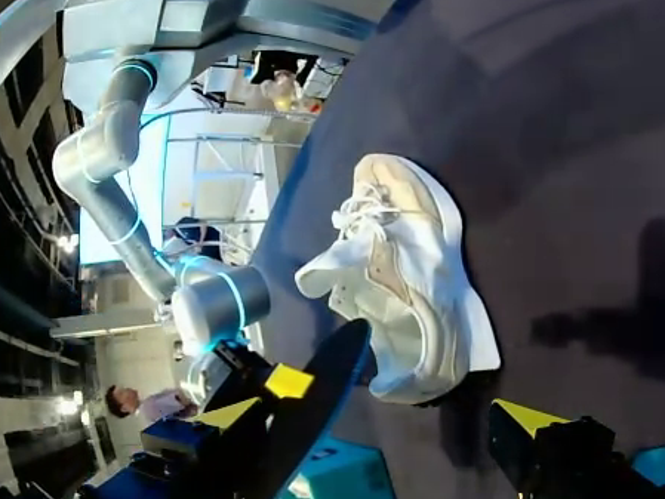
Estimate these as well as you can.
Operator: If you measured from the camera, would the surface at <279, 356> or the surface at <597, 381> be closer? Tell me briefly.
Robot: The surface at <597, 381> is closest.
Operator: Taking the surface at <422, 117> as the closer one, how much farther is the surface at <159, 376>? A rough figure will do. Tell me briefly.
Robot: Close to 5757 mm.
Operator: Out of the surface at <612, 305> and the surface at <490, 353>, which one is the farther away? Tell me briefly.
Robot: It's the surface at <490, 353>.
